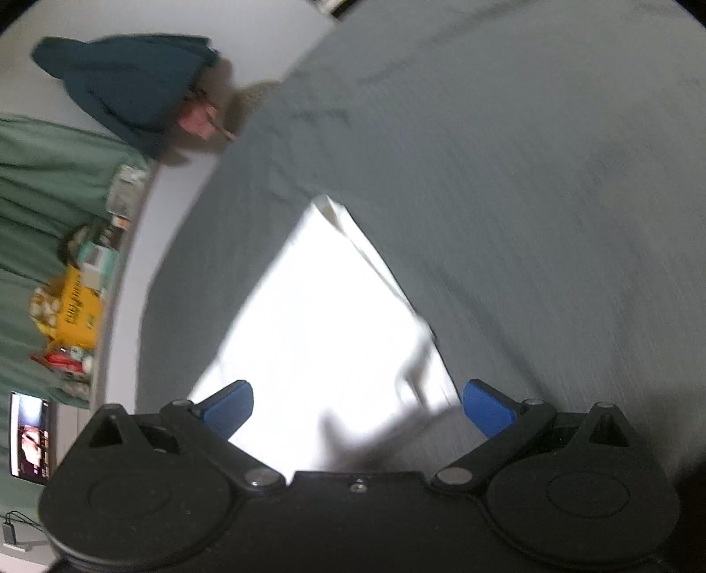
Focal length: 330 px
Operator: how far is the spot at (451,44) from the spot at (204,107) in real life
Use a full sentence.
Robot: A straight line from the spot at (204,107) to the spot at (451,44) would be 1.443 m long.
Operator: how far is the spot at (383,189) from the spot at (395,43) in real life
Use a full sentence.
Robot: A straight line from the spot at (395,43) to the spot at (383,189) would be 0.221 m long.
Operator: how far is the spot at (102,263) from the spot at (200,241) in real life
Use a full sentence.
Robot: A straight line from the spot at (200,241) to the spot at (102,263) would be 0.964 m long.
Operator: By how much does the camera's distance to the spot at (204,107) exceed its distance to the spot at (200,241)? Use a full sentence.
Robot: The spot at (204,107) sits deeper in the scene than the spot at (200,241), by 0.618 m.
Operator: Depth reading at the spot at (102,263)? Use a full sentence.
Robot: The range from the camera to the spot at (102,263) is 1.093 m.
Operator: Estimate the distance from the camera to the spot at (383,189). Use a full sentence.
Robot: The depth of the spot at (383,189) is 0.235 m.
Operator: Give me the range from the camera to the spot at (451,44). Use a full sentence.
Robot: Measured from the camera, the spot at (451,44) is 0.221 m away.
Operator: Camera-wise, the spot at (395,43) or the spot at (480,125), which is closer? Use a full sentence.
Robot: Of the spot at (395,43) and the spot at (480,125), nearest the camera position is the spot at (480,125).
